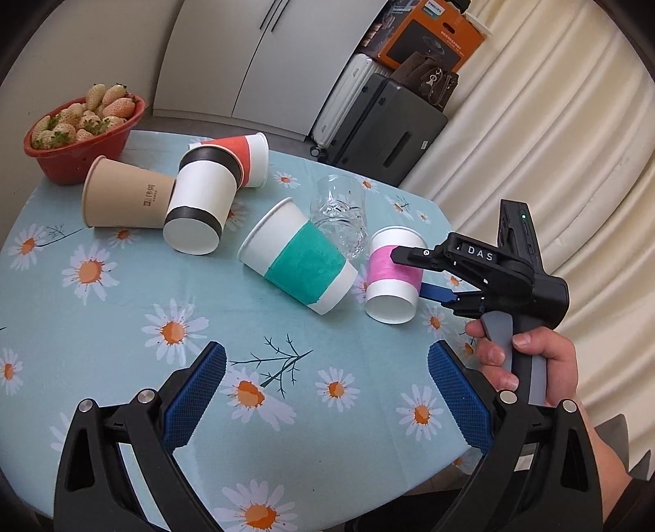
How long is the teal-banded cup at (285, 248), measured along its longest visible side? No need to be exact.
Around 4 inches.

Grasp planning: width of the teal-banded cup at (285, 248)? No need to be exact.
Around 2 inches.

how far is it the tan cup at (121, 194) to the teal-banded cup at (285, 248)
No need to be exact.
Around 6 inches.

